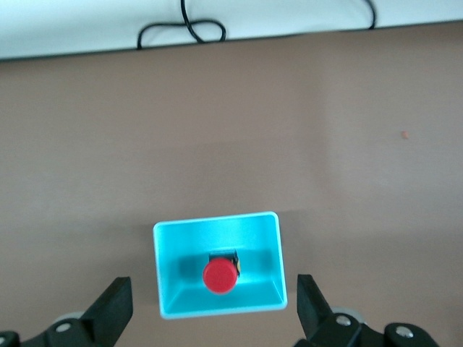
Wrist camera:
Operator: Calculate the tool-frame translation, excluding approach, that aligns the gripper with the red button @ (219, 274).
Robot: 0.2 inches to the left, 2.2 inches down.
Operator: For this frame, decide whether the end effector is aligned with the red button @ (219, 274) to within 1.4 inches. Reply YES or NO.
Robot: NO.
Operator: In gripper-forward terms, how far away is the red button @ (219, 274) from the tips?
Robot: 5.4 inches.
